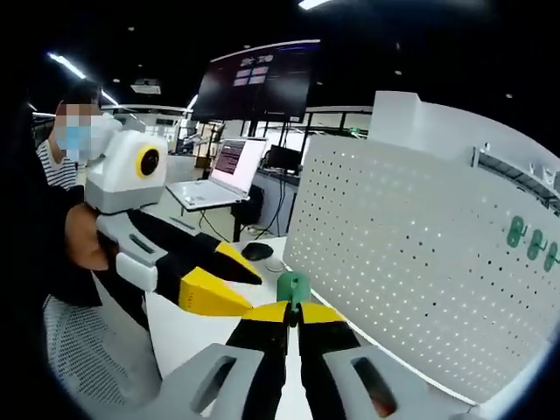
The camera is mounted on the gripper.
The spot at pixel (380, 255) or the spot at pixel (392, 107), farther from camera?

spot at pixel (392, 107)

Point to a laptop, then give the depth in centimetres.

(223, 171), 81.0 centimetres

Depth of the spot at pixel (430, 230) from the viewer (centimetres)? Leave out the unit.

22.6

